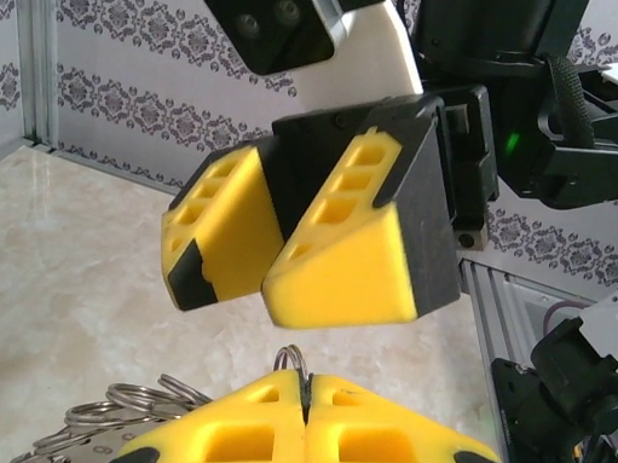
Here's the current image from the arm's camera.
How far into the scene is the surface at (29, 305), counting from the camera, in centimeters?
about 48.1 centimeters
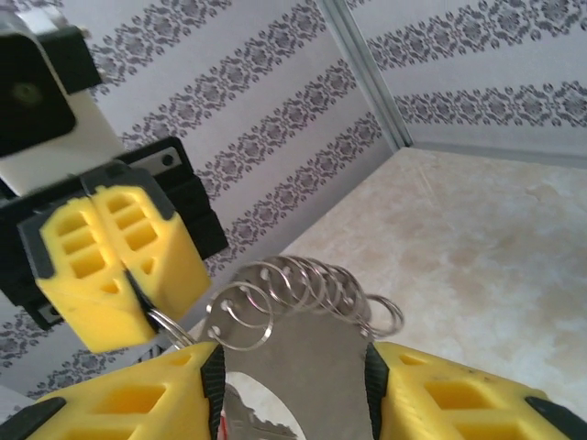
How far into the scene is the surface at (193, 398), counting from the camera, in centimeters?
about 7.1 centimeters
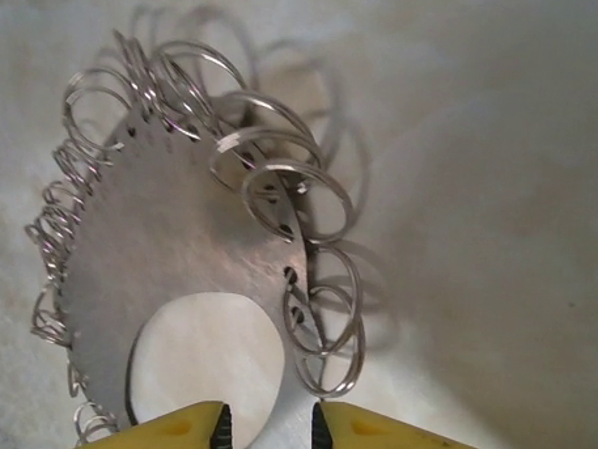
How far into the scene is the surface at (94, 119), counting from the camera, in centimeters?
about 16.7 centimeters
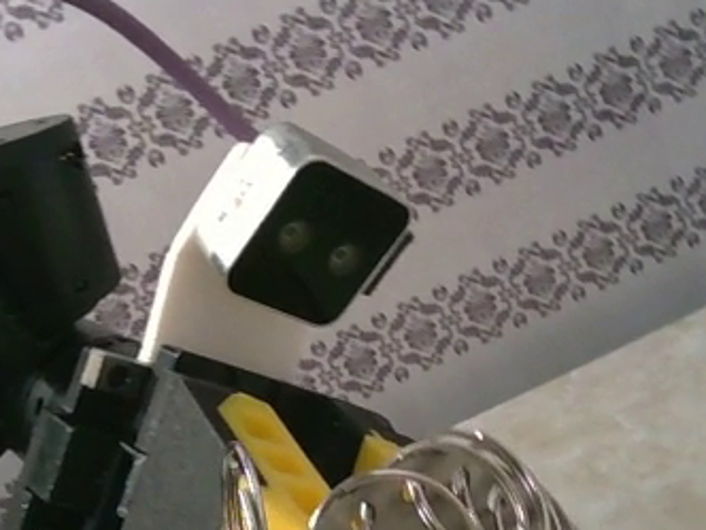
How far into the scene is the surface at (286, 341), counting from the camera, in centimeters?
about 23.3 centimeters
